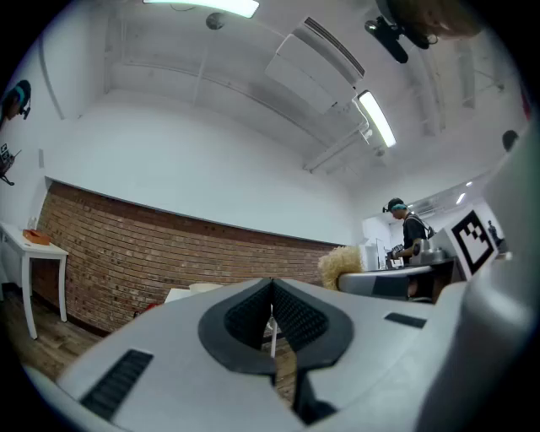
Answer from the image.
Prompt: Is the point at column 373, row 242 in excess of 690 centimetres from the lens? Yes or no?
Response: No

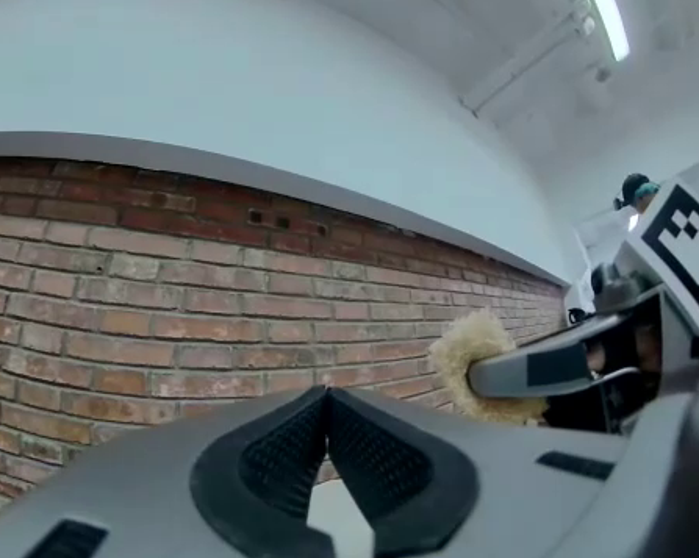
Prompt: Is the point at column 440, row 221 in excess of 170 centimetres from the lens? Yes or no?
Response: No

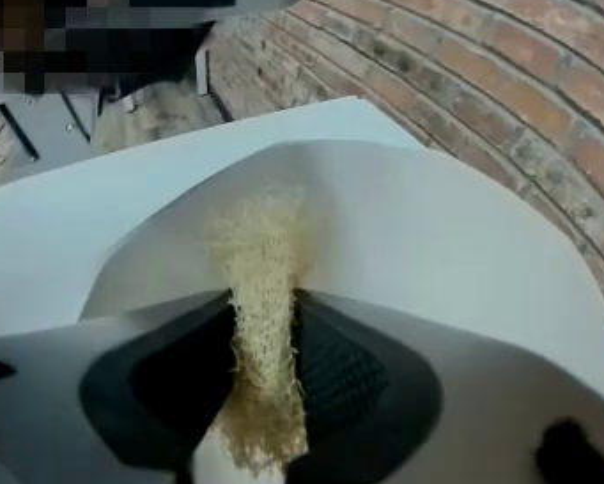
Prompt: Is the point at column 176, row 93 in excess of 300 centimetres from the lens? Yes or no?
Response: No

